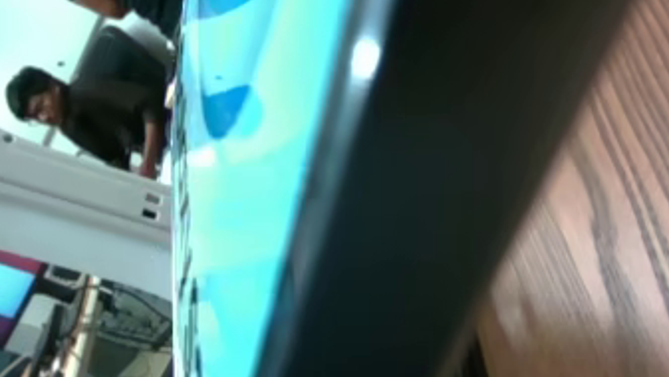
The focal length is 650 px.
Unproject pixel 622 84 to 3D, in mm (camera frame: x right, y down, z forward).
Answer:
(173, -65, 420)

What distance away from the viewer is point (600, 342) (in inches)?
14.70

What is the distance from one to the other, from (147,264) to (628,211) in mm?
269

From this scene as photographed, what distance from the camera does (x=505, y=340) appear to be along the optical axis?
1.412 feet

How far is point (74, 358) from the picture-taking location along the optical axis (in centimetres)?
143.7

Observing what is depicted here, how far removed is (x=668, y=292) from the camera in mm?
351

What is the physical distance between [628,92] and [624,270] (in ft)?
0.363

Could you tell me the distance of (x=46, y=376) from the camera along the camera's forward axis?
1.603 meters

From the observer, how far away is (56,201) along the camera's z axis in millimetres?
321

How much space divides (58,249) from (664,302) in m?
0.312

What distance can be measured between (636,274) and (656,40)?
144 millimetres

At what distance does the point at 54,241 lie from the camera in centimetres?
33.1

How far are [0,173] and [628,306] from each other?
33.4 cm

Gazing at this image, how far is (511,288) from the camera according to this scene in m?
0.441

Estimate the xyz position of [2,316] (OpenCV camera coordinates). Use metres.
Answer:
(-0.862, 0.337, 1.591)

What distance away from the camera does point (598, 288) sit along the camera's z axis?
0.386 meters

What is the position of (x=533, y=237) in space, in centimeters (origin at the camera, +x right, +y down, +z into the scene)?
(12.5, 3.0, 44.0)
